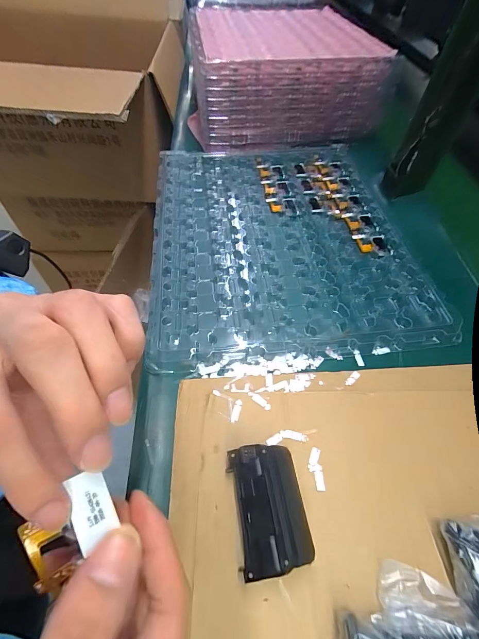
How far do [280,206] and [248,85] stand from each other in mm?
198

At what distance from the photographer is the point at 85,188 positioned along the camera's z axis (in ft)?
2.288

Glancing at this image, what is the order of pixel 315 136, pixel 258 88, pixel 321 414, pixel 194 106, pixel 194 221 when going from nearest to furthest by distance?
pixel 321 414
pixel 194 221
pixel 258 88
pixel 315 136
pixel 194 106

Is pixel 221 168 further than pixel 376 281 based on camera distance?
Yes

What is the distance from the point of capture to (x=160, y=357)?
0.272m

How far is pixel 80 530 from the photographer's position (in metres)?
0.126

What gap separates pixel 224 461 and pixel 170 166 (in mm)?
423

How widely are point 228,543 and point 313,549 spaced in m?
0.054

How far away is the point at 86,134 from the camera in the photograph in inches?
23.74

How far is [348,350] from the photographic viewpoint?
0.286 metres

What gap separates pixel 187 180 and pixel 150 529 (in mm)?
427

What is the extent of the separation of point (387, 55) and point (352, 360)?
19.54 inches

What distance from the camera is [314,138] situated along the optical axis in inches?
19.81

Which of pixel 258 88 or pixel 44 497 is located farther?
pixel 258 88

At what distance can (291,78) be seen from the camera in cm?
45.2

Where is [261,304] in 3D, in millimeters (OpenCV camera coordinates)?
(24, -15, 317)

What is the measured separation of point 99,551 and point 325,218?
406 millimetres

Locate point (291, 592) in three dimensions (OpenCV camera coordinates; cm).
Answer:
(3.2, 16.5, 18.2)

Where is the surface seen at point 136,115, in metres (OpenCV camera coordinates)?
(-0.197, -0.389, 0.574)

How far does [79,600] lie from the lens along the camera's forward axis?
4.00 inches

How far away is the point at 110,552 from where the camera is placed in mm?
113

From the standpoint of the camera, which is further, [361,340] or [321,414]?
[361,340]

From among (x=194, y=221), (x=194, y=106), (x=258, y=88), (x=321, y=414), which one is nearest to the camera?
(x=321, y=414)
